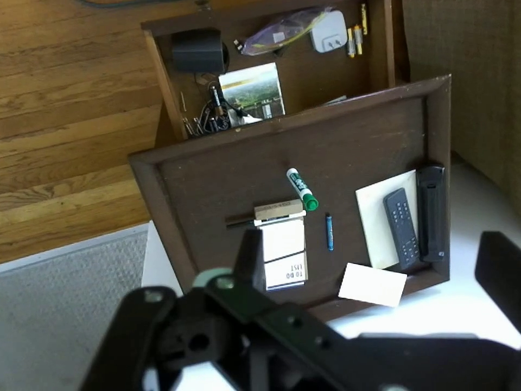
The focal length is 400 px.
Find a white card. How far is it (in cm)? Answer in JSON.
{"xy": [373, 285], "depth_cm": 79.1}
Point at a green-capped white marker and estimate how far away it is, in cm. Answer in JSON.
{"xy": [302, 189], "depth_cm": 58.7}
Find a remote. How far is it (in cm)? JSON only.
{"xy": [401, 226], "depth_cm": 71.8}
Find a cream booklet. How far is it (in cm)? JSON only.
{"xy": [373, 218], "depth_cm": 72.9}
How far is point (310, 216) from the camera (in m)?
0.701
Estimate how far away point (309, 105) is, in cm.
72.1
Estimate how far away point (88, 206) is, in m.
1.300
